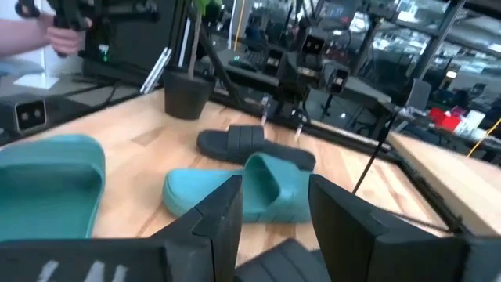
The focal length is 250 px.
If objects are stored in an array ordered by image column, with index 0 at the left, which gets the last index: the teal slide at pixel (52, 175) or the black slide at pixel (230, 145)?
the black slide

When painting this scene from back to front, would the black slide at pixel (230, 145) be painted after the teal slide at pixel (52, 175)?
no

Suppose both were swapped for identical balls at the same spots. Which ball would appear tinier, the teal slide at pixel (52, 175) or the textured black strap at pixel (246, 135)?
the textured black strap

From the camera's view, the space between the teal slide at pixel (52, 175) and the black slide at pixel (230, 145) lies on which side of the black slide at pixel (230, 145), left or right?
left

